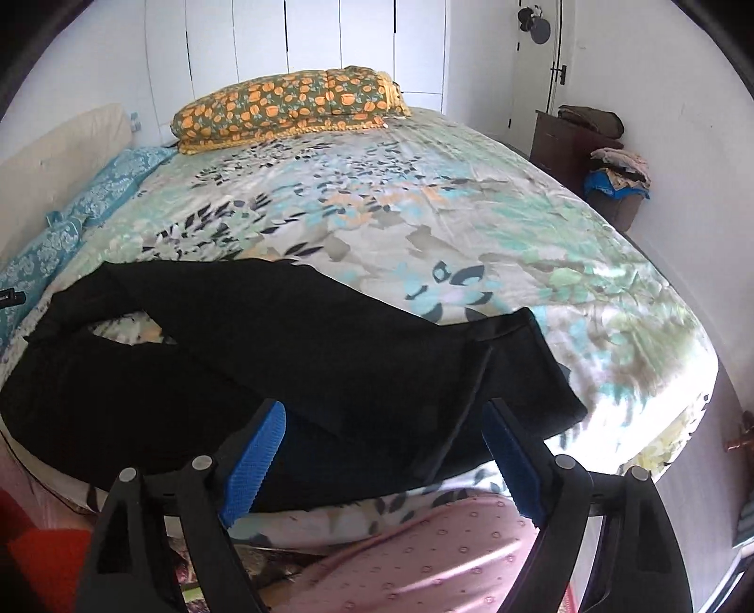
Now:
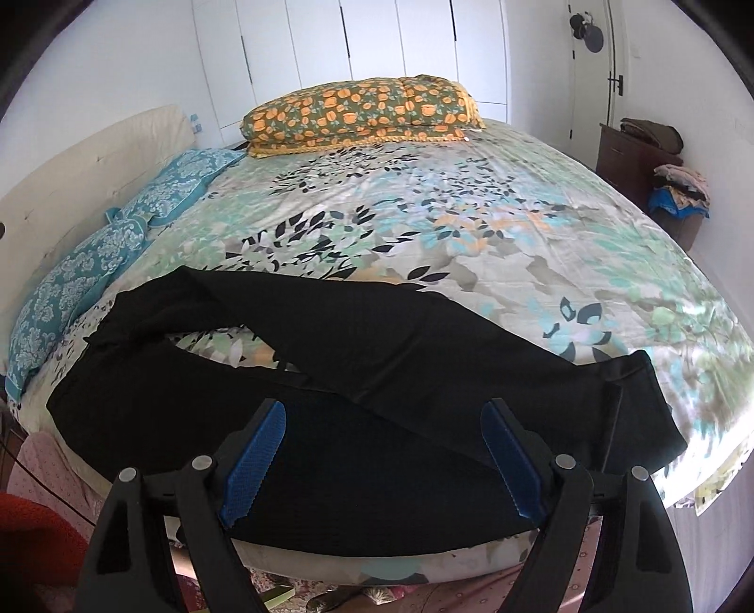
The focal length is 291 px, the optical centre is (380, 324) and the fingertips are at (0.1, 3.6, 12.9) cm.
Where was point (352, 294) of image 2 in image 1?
[225, 272]
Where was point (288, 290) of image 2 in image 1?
[177, 273]
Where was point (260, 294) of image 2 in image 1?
[156, 280]
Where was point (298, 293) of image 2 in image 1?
[184, 275]
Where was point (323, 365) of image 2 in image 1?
[192, 335]
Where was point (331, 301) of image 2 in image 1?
[208, 279]
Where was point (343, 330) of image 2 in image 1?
[212, 304]
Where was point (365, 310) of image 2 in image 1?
[232, 284]
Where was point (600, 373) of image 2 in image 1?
[467, 332]
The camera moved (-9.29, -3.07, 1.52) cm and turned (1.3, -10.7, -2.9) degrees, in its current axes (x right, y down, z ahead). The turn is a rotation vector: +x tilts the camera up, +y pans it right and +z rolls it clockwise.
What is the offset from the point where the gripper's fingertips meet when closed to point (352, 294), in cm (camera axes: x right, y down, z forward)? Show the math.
In image 1: (225, 272)
Lens distortion: too large to triangulate
Depth ≈ 33.2 cm
Right of the camera = (x − centre x) × depth / focal length = (352 − 380) × 33.2 / 291 = -3.2 cm
Down from the camera = (y − centre y) × depth / focal length = (294 − 324) × 33.2 / 291 = -3.4 cm
From the fingertips = (right, down, depth) − fingertips = (-3.2, -3.4, 33.2) − (0.1, 3.6, 12.9) = (-3.3, -7.0, 20.3) cm
Would closing now pinch that exact spot? no
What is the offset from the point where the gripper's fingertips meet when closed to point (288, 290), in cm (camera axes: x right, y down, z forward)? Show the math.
In image 1: (177, 273)
Lens distortion: too large to triangulate
Depth ≈ 34.2 cm
Right of the camera ≈ -11.4 cm
Down from the camera ≈ -4.2 cm
From the fingertips = (right, down, depth) − fingertips = (-11.4, -4.2, 34.2) − (0.1, 3.6, 12.9) = (-11.5, -7.8, 21.3) cm
Would closing now pinch that exact spot? no
